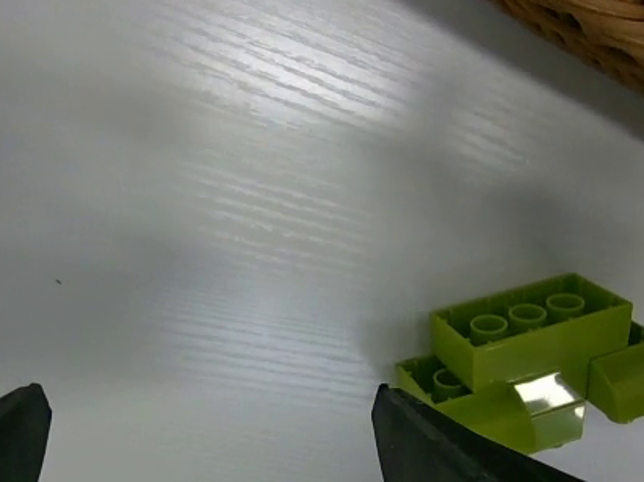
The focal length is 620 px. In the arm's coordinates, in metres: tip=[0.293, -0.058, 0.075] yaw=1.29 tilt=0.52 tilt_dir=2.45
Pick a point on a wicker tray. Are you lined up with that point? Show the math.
Wicker tray: at (643, 13)
Going straight down, the gripper lands at: (169, 299)
Gap right in the image: about 0.106 m
Gap up in the image: about 0.086 m
Image right, in the arm's axes = (cos(yaw), sin(yaw)) = (cos(1.29), sin(1.29)) = (0.277, 0.961)
Image up, in the arm's axes = (-sin(yaw), cos(yaw)) = (-0.961, 0.277)
Move = gap right * image right + gap up * image up = 0.106 * (0.277, 0.961) + 0.086 * (-0.961, 0.277) = (-0.053, 0.126) m
Target = tip + move = (0.293, -0.058) + (-0.053, 0.126) = (0.240, 0.068) m
Distance to move = sqrt((-0.053)^2 + 0.126^2) = 0.137 m
Lined up (within 0.02 m)? 0.137 >= 0.02, so no
